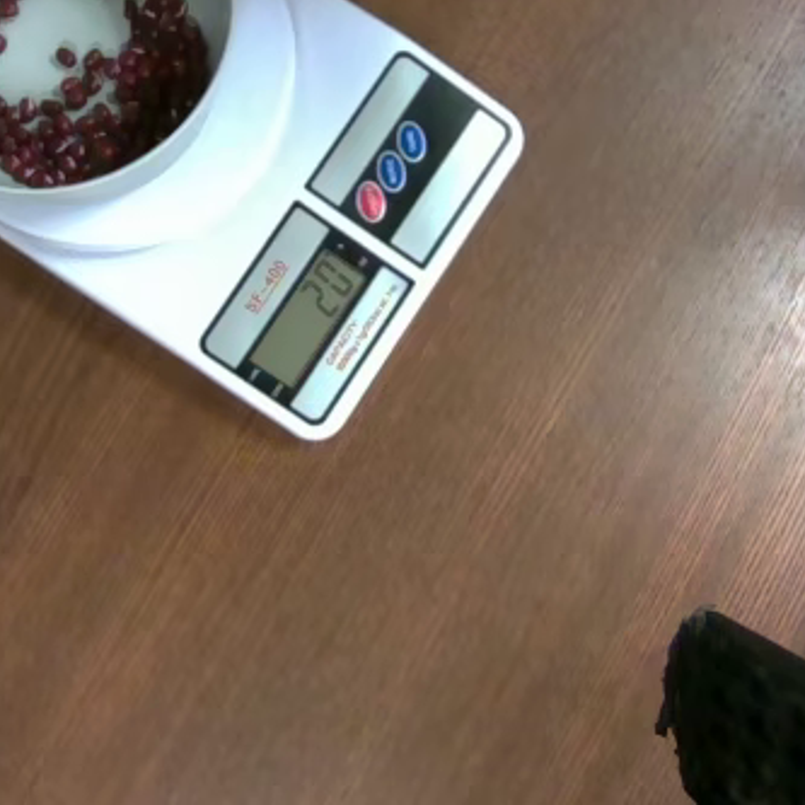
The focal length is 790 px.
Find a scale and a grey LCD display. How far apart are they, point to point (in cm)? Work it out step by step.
Scale: pixel (322, 197), depth ≈ 30.2 cm
Grey LCD display: pixel (327, 288), depth ≈ 30.1 cm
Offset across the image ≈ 3.5 cm
Depth offset = 30.2 − 30.1 = 0.1 cm
Total distance = √(offset across the image² + depth offset²) = √(3.5² + 0.1²) = 3.5 cm
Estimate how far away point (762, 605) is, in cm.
30.6
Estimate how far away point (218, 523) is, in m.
0.310
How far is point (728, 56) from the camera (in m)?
0.331
